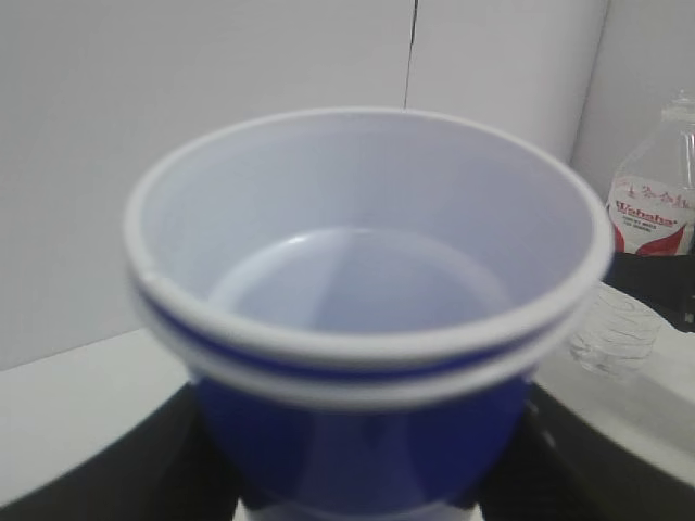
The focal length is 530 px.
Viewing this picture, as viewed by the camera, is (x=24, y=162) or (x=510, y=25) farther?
(x=510, y=25)

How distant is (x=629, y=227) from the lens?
371mm

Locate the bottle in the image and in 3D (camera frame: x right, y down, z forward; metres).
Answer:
[646,239], at (0.202, -0.002, 0.363)

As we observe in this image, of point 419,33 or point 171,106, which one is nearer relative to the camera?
point 171,106

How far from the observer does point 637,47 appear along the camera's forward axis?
724mm

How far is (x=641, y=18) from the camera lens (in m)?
0.712

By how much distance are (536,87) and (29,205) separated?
1.964 feet

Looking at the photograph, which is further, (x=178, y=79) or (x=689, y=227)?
(x=178, y=79)

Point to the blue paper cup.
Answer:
[363, 315]

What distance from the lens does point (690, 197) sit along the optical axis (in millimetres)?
340

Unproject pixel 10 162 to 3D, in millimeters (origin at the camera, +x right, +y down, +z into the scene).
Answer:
(-220, -53, 352)

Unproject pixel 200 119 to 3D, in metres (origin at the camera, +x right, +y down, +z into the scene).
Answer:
(-0.115, -0.096, 0.420)

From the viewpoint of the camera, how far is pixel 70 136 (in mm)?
367

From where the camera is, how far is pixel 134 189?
0.399 metres

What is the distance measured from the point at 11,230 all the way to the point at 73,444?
149 mm

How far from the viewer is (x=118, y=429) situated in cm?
35.9

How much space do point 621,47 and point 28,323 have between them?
0.776m

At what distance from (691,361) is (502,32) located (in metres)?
0.390

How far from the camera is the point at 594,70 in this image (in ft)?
2.557
